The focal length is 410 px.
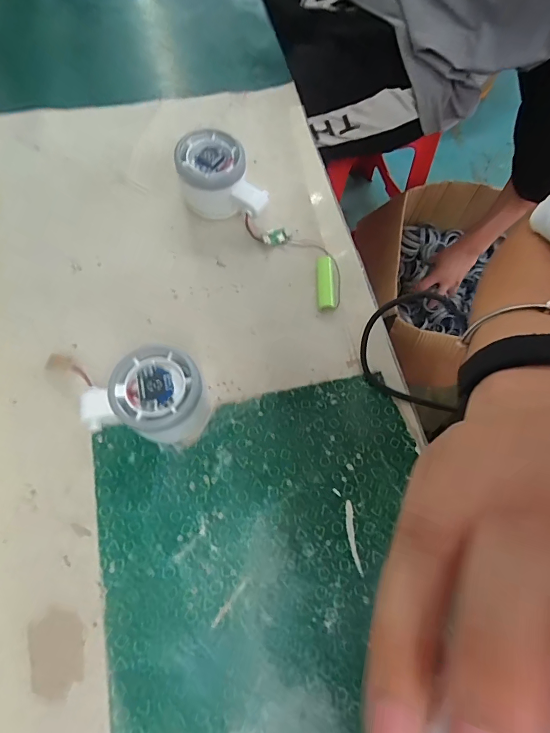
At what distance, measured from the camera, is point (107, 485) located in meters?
0.30

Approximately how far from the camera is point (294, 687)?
0.27 meters

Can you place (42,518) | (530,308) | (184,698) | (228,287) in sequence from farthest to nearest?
(228,287) > (42,518) > (184,698) > (530,308)

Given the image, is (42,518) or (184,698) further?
(42,518)

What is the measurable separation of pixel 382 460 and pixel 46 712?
0.860 ft

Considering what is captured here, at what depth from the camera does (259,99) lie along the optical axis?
1.479 ft

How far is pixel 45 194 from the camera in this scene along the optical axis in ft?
1.28

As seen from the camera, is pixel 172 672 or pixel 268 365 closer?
pixel 172 672

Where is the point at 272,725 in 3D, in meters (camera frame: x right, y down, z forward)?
(0.000, 0.224, 0.260)

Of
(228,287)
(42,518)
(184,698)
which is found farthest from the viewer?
(228,287)

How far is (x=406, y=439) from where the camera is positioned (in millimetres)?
316

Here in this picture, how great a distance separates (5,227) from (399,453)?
386 millimetres

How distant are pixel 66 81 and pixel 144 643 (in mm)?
591

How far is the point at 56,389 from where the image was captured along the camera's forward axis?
325 millimetres

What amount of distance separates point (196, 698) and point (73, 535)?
5.14 inches

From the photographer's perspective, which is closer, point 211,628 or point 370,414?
point 211,628

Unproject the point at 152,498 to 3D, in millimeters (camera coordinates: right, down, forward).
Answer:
(-86, 94, 301)

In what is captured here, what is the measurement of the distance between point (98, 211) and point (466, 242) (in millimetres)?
743

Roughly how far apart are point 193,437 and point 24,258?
217mm

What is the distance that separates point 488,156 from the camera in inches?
56.55

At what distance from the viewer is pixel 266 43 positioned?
519 mm

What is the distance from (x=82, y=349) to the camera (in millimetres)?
336

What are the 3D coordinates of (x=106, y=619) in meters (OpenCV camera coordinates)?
(-0.107, 0.163, 0.275)
